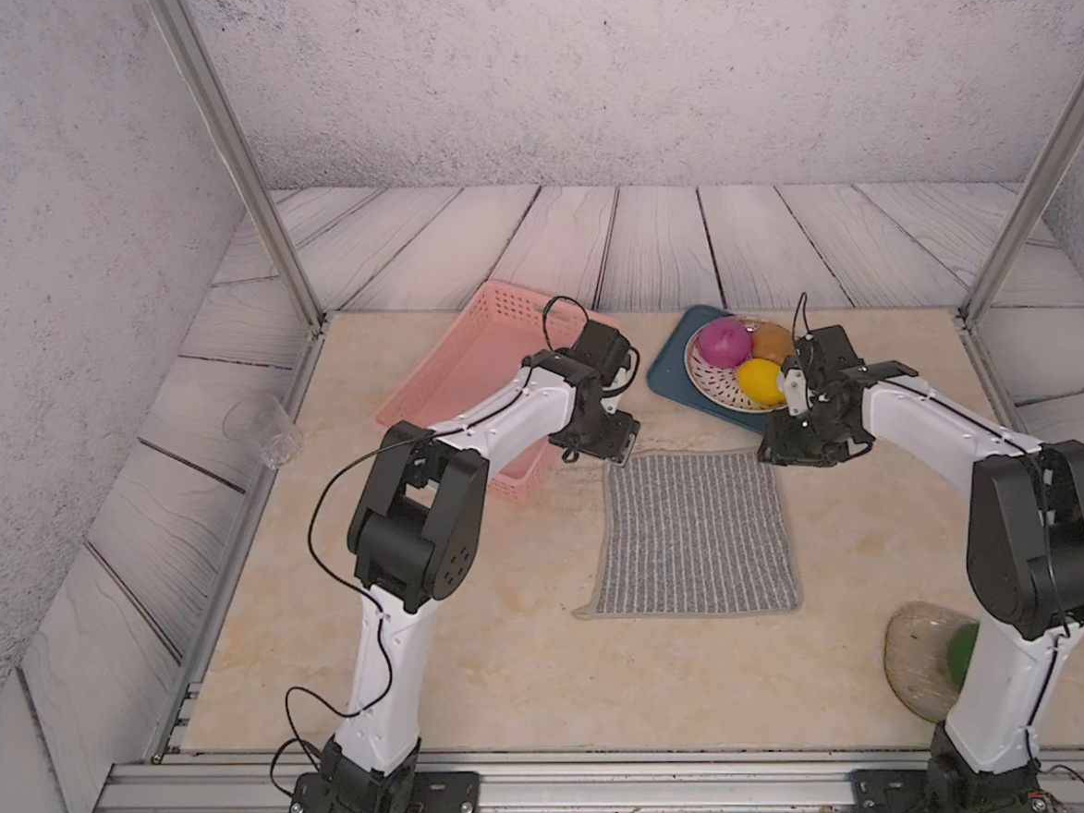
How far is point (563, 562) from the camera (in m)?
0.950
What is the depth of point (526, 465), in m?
0.936
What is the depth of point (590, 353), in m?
0.820
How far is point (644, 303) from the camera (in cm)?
126.3
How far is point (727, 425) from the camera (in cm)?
106.9
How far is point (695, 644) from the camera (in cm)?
86.7
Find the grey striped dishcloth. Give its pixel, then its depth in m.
(699, 532), 0.960 m
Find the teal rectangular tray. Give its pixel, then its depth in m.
(669, 374), 1.143 m
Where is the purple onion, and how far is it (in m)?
(724, 343), 1.108 m
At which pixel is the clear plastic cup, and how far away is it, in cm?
(260, 423), 104.4 cm
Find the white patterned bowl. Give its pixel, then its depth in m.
(720, 386), 1.119 m
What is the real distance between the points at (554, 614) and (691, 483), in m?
0.266
